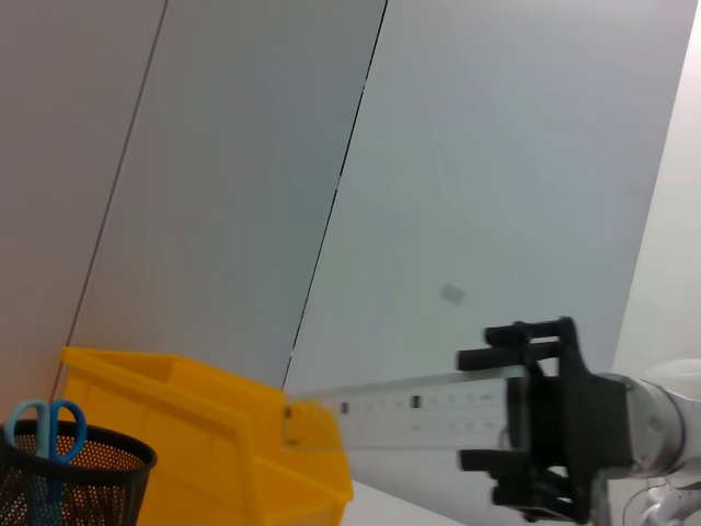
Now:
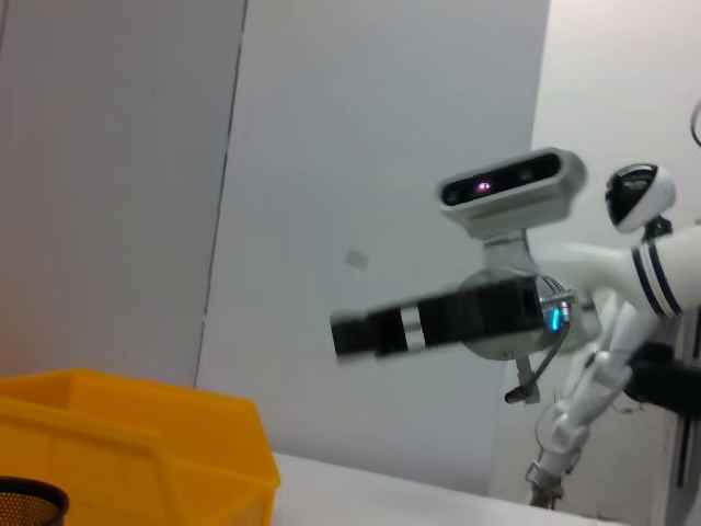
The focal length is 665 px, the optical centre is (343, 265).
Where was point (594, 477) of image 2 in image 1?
out of view
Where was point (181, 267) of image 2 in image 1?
[284, 280]
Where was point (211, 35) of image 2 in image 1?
[345, 65]
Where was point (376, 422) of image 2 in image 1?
[454, 465]
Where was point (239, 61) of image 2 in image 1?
[367, 93]
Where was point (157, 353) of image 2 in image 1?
[250, 358]
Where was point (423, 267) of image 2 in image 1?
[524, 313]
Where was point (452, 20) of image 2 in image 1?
[586, 70]
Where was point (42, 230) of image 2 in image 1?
[167, 221]
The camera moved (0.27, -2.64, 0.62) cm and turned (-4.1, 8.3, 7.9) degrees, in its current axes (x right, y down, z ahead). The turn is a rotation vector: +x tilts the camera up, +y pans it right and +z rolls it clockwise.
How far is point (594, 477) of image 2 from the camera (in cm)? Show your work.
Same point in image 1: out of view, so can't triangulate
Depth ≈ 216.2 cm
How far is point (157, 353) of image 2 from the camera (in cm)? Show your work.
Same point in image 1: (250, 358)
Lens distortion: small
Without the rotation = (250, 358) rotated by (4.1, -8.3, -7.9) degrees = (161, 331)
Disparity in y = 331 - 353 = -22 px
Pixels from centre = 331 - 265 = 66 px
Depth = (focal length × move down - pixels from centre × move ahead) / disparity = (665 × (-2.64) - 66 × 0.62) / (-22) = (-1755.6 - 40.92) / (-22) = -1796.52 / (-22) = 81.7 cm
